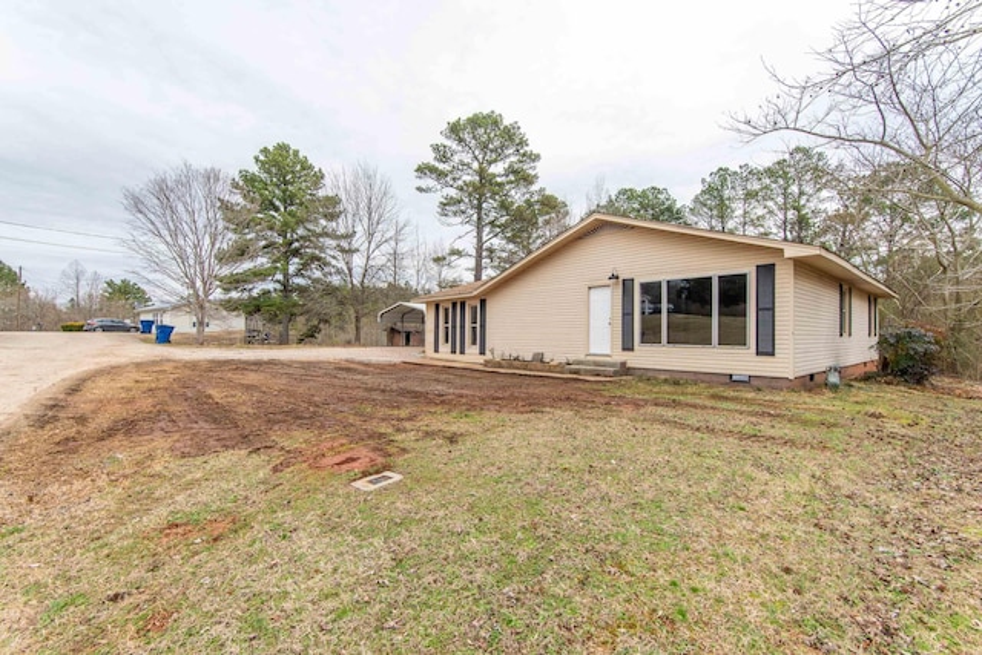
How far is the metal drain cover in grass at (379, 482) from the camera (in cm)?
307.0
